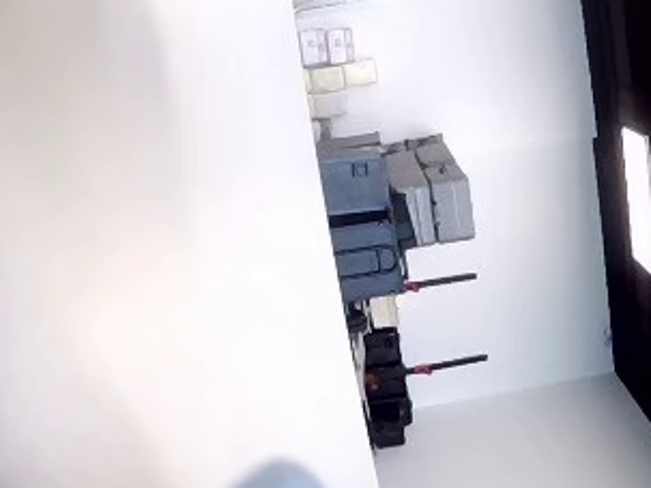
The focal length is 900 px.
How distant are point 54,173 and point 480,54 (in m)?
3.881

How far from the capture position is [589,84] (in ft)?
12.855

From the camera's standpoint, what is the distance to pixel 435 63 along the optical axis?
12.547 feet

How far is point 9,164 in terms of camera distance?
91 mm

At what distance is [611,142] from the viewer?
156.41 inches

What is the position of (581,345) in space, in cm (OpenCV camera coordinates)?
(127.7, 52.3, 439.9)

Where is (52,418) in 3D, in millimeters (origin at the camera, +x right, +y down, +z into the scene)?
(-30, 19, 94)

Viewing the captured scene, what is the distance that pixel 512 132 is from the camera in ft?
12.959

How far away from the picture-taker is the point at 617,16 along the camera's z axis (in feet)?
12.371

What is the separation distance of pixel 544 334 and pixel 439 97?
132.3 cm

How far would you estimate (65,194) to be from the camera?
0.353ft

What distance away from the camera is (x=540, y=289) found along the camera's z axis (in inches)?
167.11

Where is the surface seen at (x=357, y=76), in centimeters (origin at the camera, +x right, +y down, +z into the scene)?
(13.2, -71.3, 380.5)

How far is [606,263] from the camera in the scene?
4.213 m

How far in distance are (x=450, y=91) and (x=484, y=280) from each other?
91.8 cm

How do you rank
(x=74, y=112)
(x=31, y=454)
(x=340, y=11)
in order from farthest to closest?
(x=340, y=11)
(x=74, y=112)
(x=31, y=454)

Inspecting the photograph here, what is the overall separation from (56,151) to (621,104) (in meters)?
4.036

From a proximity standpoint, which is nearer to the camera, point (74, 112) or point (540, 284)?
point (74, 112)

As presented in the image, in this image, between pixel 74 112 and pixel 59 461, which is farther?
pixel 74 112

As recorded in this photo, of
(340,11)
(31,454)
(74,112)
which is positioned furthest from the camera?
(340,11)

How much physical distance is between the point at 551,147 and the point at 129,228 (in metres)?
4.005

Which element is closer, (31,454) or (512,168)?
(31,454)

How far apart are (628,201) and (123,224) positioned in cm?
410.7
